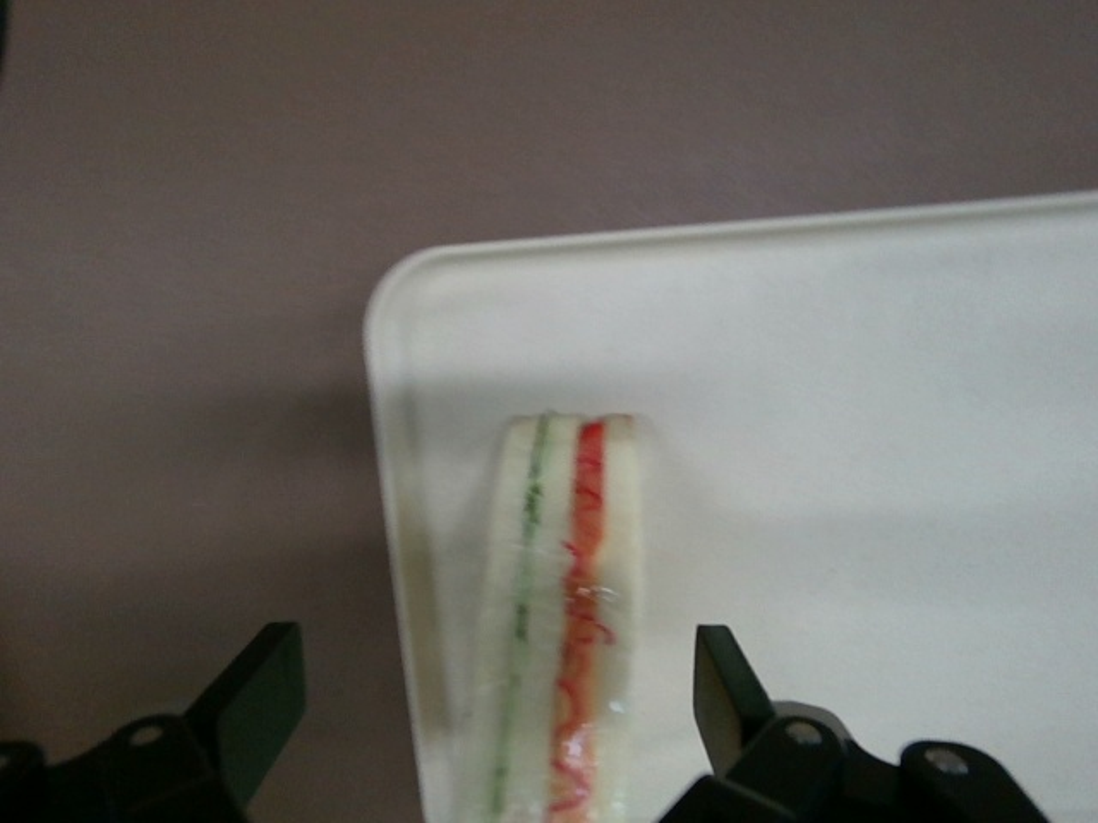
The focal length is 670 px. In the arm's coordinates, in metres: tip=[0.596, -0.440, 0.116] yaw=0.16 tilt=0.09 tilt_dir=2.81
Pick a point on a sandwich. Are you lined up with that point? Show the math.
Sandwich: pixel (567, 619)
Where the gripper would land: (532, 549)
Gap right in the picture ≈ 0.012 m
Gap up in the picture ≈ -0.017 m
Picture right, in the arm's axes = (cos(yaw), sin(yaw)) = (cos(0.16), sin(0.16)) = (0.987, 0.159)
Picture up, in the arm's axes = (-sin(yaw), cos(yaw)) = (-0.159, 0.987)
Move = gap right × picture right + gap up × picture up = 0.012 × (0.987, 0.159) + (-0.017) × (-0.159, 0.987) = (0.015, -0.015) m
Goal = tip + move = (0.596, -0.440) + (0.015, -0.015) = (0.611, -0.455) m
Distance to move = √(0.015² + (-0.015)²) = 0.021 m
Lined up (within 0.02 m)? 0.021 ≥ 0.02, so no
